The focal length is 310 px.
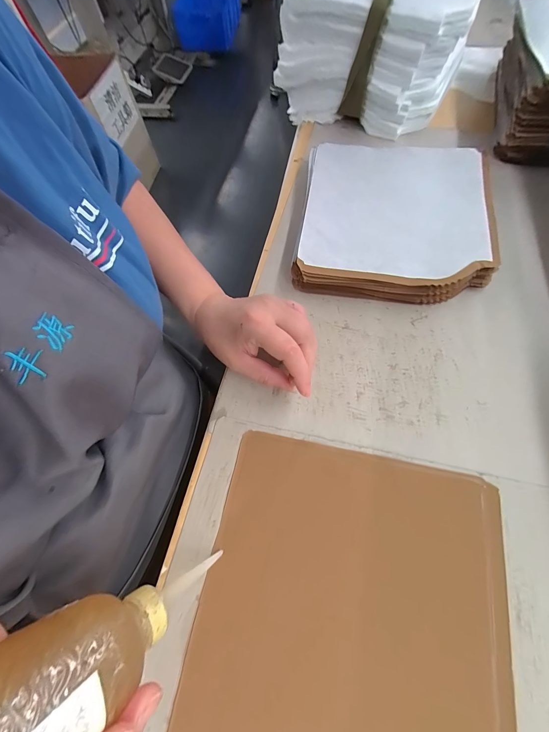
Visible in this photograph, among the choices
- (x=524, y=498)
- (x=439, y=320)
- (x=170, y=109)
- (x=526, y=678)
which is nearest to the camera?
(x=526, y=678)

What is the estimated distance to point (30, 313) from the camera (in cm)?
15.2

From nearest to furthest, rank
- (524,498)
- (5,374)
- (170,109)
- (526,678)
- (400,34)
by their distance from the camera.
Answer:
(5,374), (526,678), (524,498), (400,34), (170,109)

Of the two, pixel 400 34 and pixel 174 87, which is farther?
pixel 174 87

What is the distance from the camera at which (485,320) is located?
0.333 metres

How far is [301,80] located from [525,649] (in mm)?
676

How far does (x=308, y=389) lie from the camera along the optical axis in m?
0.274

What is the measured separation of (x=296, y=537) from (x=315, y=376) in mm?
146

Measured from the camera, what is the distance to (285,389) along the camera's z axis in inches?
11.65

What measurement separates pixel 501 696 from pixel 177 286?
1.330ft

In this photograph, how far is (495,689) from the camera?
208 mm

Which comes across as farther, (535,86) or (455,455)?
(535,86)

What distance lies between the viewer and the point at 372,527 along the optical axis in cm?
25.0

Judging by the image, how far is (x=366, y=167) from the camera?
1.320 ft

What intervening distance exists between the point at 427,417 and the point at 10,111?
1.167 ft

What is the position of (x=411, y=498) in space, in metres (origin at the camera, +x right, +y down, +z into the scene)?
(0.115, 0.111, 0.257)

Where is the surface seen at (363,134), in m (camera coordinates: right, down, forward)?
(0.145, -0.373, 0.493)

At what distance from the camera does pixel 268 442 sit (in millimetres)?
283

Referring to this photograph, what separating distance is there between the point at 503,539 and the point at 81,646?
0.292 metres

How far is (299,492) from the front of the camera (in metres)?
0.268

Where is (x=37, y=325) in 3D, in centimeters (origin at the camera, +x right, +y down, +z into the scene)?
(-11.8, -2.0, 15.3)

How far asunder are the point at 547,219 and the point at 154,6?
261.7 centimetres

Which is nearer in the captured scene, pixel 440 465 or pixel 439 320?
pixel 440 465
